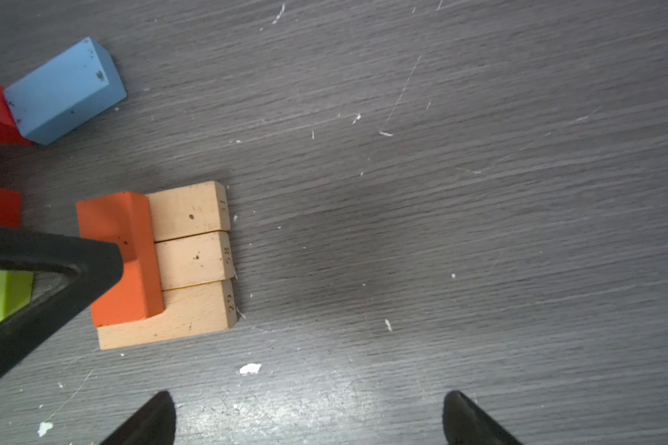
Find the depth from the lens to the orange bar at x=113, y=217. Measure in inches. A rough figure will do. 5in
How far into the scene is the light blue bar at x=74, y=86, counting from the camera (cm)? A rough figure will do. 16cm
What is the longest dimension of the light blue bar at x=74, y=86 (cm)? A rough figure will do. 6cm
